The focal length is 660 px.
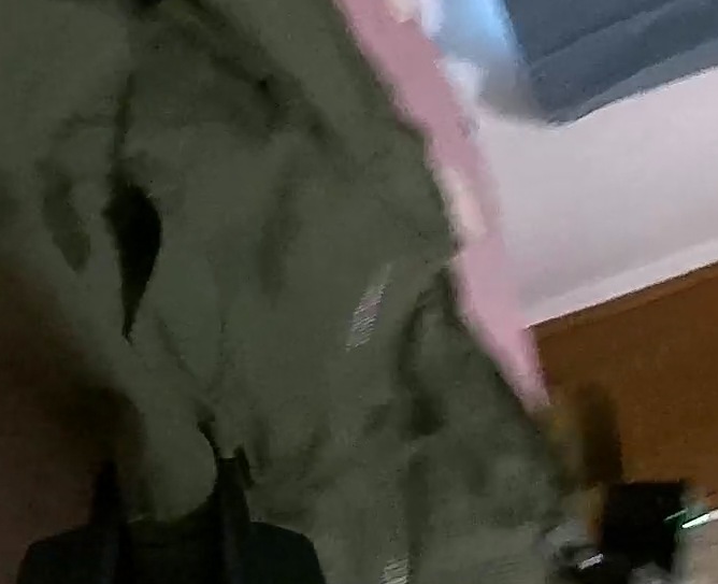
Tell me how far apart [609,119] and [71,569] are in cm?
180.0

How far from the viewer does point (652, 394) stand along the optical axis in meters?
2.327

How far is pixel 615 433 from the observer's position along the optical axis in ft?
7.628

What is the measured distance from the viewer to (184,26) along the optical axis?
255 mm

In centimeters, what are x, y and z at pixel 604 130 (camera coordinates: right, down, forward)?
(69.2, -42.7, 168.4)

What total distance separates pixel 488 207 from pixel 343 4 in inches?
19.74

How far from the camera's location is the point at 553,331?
256.3cm

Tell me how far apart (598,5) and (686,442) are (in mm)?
1712

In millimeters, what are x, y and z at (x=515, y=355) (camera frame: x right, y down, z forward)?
(227, 87, 925)

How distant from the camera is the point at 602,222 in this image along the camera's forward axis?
2.117 meters

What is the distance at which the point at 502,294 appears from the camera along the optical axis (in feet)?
3.148

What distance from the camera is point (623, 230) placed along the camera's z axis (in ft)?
7.195

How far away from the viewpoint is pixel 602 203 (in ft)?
6.607

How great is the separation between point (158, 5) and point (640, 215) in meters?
2.164

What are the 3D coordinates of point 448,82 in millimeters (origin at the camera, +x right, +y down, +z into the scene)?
(168, -353, 1093)

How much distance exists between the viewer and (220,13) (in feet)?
0.886
